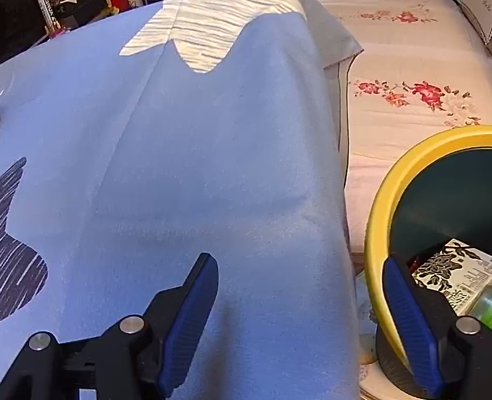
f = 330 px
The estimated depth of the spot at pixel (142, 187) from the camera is 0.19 meters.
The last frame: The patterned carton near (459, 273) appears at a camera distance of 0.27 meters.
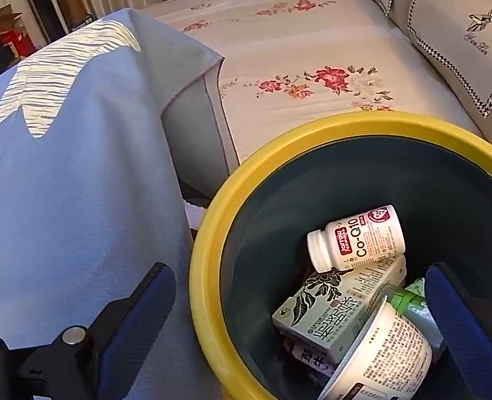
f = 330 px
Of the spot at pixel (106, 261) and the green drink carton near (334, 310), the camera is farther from the green drink carton near (334, 310).
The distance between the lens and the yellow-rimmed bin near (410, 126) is 0.22 meters.
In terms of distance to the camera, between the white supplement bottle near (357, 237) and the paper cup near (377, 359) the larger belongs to the white supplement bottle.
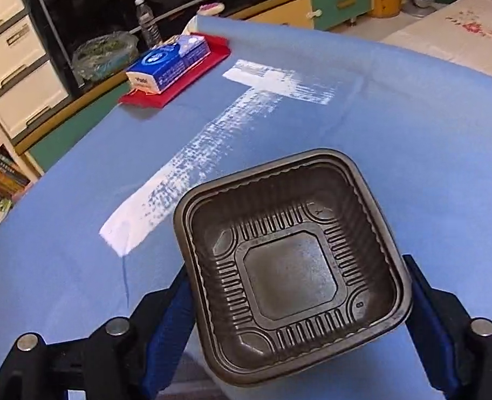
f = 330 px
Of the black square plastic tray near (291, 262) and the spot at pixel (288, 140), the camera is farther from the spot at pixel (288, 140).
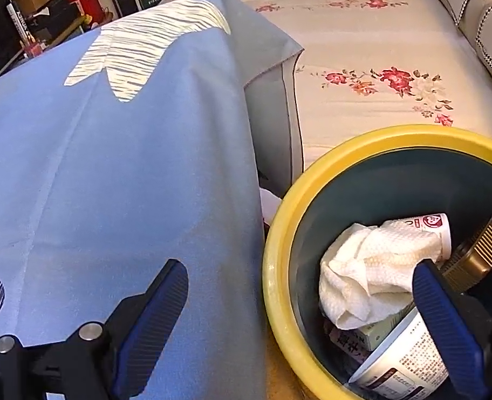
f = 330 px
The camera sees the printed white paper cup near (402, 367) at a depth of 0.18 meters.
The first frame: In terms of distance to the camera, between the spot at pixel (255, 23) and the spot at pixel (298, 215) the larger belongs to the spot at pixel (255, 23).
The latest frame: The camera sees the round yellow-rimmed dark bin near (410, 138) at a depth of 0.24 meters.
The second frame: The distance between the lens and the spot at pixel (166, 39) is 0.36 meters.
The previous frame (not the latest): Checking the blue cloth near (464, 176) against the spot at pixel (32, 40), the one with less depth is the blue cloth near (464, 176).
